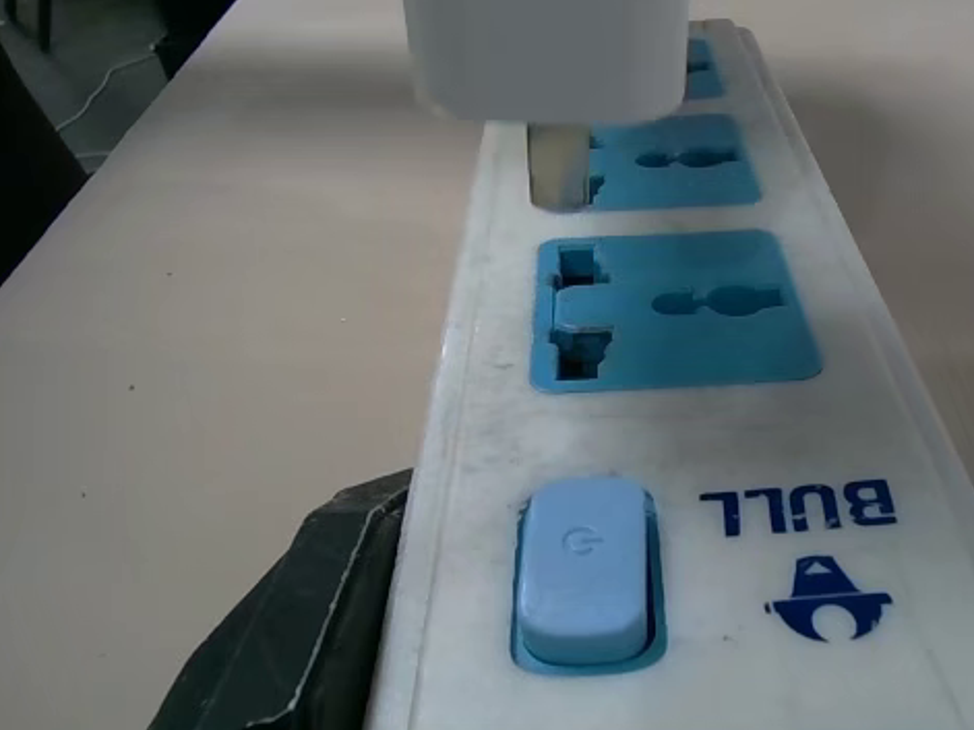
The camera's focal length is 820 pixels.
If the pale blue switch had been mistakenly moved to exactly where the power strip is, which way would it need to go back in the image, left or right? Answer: Left.
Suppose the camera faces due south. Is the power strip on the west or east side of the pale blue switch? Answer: West.
